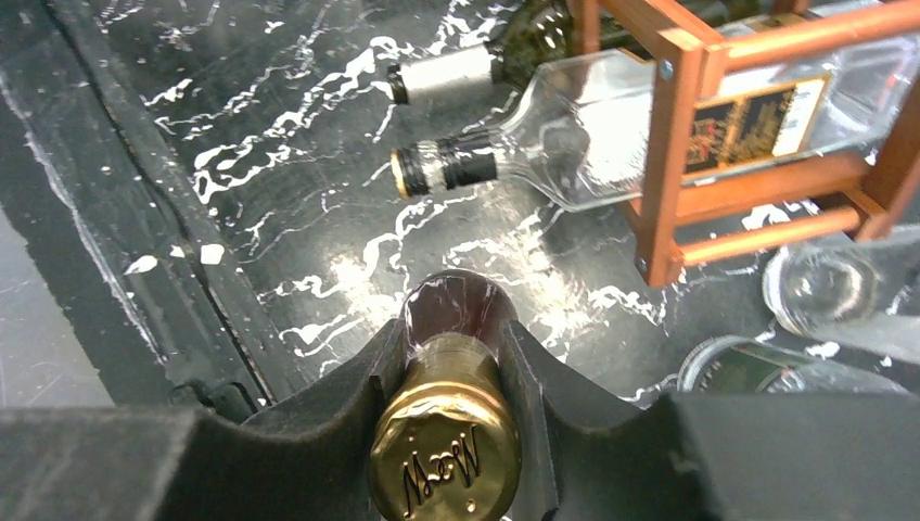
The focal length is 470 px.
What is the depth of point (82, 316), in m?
0.41
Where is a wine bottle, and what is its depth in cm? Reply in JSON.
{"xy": [535, 42], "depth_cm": 30.8}
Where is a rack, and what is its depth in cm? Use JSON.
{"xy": [860, 194], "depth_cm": 24.7}
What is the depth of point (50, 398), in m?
0.41
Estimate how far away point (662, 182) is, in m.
0.21
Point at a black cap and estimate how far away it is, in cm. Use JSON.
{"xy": [394, 71], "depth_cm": 31.8}
